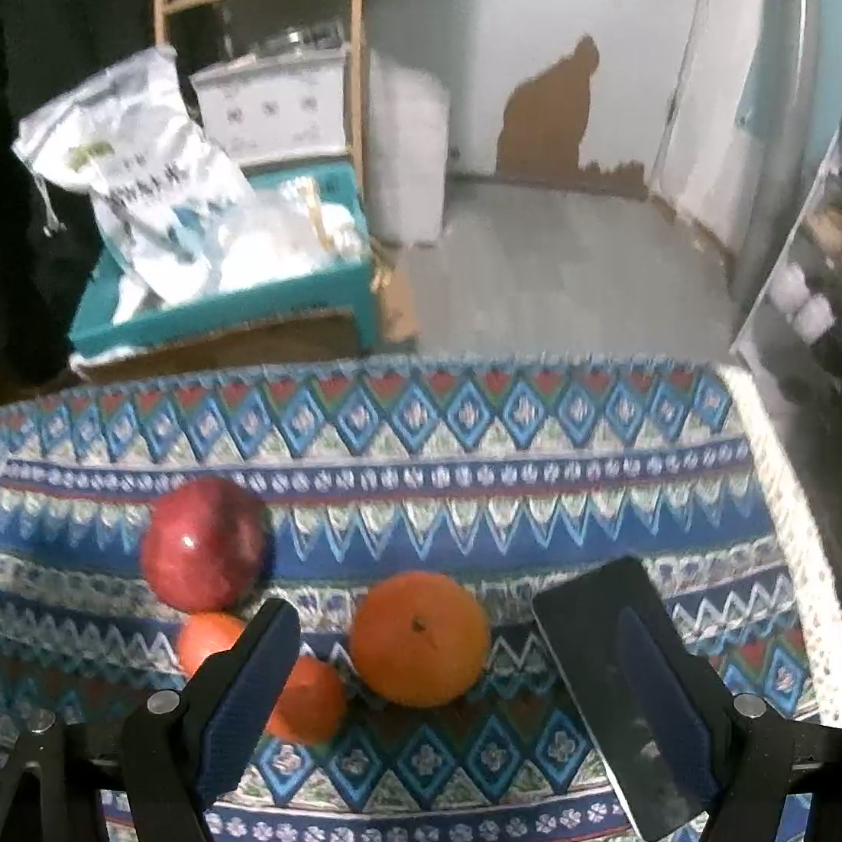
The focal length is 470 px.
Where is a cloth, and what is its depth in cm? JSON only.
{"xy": [463, 840], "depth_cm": 18.7}
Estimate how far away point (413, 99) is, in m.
0.741
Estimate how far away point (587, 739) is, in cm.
22.2
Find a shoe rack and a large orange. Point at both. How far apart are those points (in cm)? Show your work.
Shoe rack: at (837, 347), depth: about 63.6 cm
Large orange: at (421, 633), depth: about 19.8 cm
Gap across the image: about 78.4 cm
Depth gap = 63.6 - 19.8 = 43.8 cm
Straight-line distance = sqrt(gap across the image^2 + depth gap^2) = sqrt(78.4^2 + 43.8^2) = 89.8 cm
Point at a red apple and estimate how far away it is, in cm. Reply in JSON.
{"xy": [204, 543], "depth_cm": 20.2}
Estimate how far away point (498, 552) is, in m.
0.278
